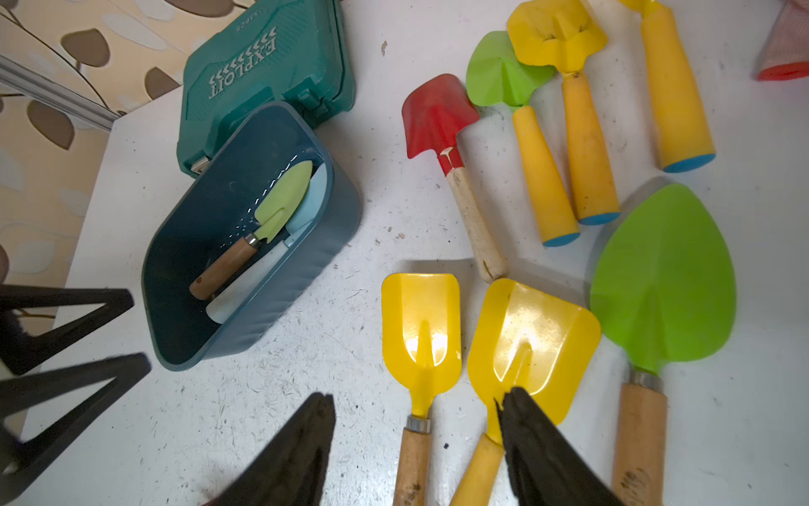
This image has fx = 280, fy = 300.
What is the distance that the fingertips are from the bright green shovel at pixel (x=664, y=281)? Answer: Distance is 18.3 centimeters.
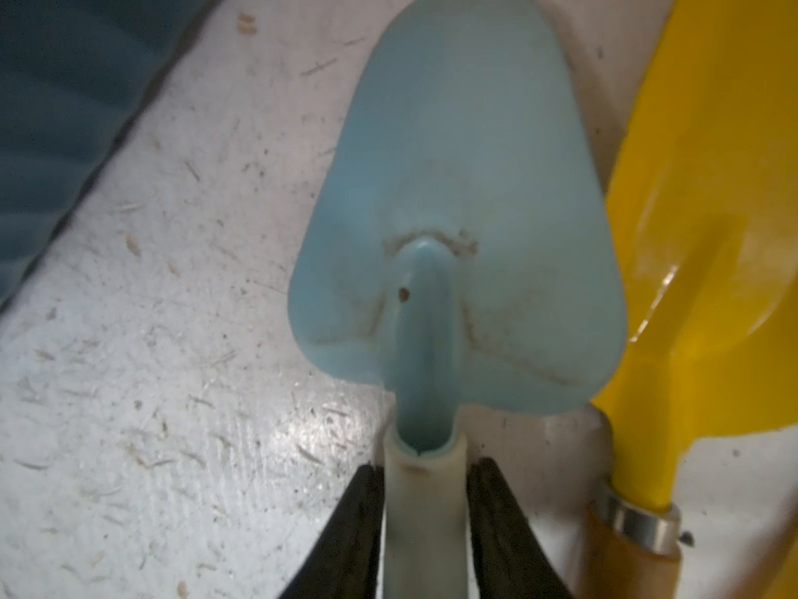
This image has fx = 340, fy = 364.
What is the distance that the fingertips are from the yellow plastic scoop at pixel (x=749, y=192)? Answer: Distance is 10.2 centimeters.
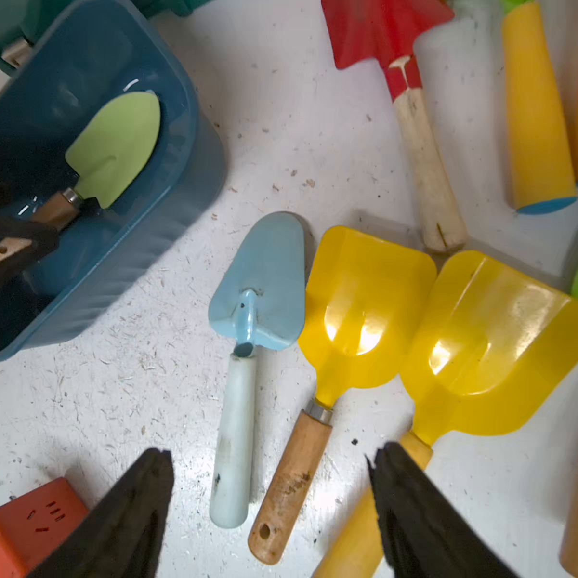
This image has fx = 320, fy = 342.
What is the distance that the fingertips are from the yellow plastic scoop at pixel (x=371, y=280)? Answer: Distance is 12.7 centimeters.
